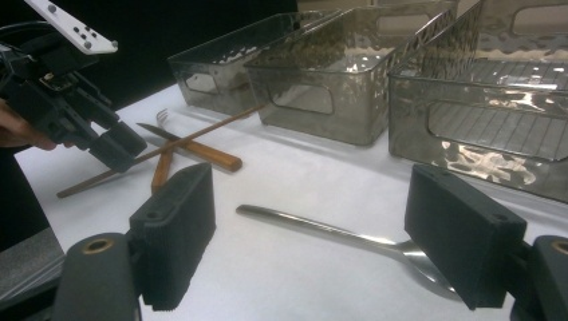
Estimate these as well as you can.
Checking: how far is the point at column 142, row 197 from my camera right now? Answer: Depth: 29 cm.
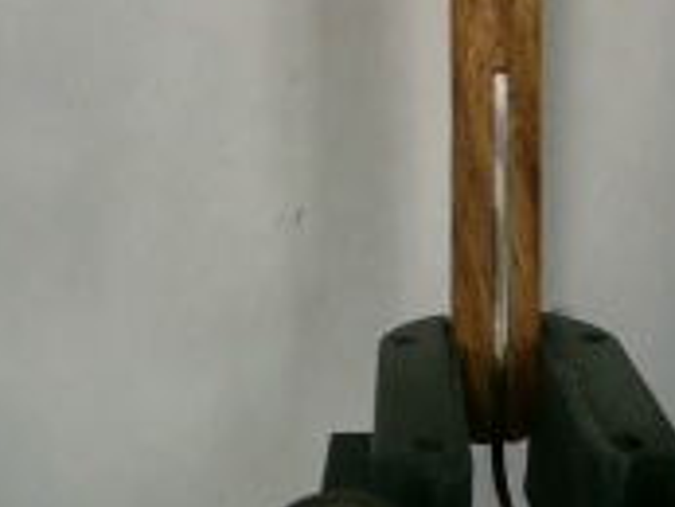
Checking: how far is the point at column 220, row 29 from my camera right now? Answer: Depth: 14 cm.
